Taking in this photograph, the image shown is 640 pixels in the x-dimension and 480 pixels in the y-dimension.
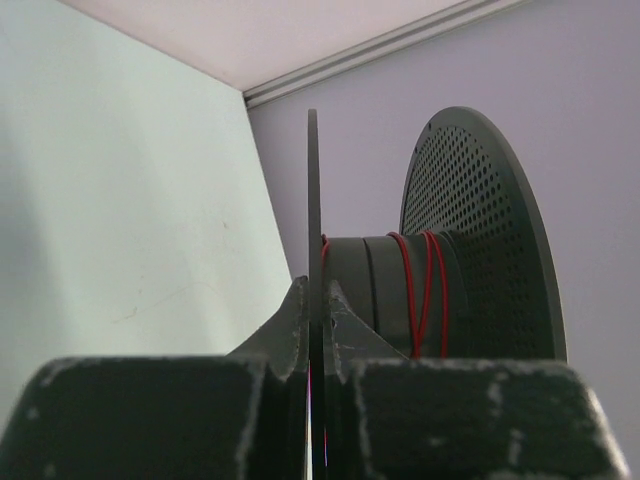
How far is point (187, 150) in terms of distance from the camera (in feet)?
1.682

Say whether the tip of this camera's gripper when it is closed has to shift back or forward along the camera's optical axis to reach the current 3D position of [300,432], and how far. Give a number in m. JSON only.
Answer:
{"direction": "back", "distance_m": 0.090}

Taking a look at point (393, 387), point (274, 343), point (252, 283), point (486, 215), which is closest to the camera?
point (393, 387)

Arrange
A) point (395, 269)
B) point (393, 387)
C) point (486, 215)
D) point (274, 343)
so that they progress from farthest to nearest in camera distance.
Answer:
1. point (395, 269)
2. point (486, 215)
3. point (274, 343)
4. point (393, 387)

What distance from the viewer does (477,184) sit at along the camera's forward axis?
15.7 cm

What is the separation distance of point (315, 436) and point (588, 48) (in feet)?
2.464

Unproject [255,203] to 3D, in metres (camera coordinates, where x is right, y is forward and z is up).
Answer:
(-0.115, 0.663, 0.067)

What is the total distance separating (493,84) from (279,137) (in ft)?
1.317

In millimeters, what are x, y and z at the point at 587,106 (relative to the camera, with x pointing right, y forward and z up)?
(423, 619, 219)

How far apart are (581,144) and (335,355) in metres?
0.712

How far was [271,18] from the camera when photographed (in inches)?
20.87

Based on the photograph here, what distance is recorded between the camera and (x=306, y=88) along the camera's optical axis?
29.66 inches

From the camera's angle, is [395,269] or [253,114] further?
[253,114]

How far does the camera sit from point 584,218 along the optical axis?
637 mm

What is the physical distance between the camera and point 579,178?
24.94 inches

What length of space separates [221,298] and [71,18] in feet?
1.113

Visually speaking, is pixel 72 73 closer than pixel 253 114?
Yes

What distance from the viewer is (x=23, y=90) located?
31.7 centimetres

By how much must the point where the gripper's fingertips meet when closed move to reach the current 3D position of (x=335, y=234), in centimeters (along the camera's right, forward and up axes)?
(2.6, 62.1, 3.5)

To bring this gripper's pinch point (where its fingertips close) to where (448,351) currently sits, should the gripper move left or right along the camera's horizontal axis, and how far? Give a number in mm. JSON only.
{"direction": "right", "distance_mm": 53}

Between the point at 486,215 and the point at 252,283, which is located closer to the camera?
the point at 486,215

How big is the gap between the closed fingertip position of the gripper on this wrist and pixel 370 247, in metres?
0.047

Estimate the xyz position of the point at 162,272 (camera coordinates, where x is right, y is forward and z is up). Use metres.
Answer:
(-0.173, 0.418, -0.031)

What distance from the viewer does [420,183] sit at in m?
0.222

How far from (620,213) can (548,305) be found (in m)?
0.645

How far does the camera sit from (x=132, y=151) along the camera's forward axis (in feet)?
1.373

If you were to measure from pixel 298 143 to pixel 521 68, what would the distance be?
411 mm
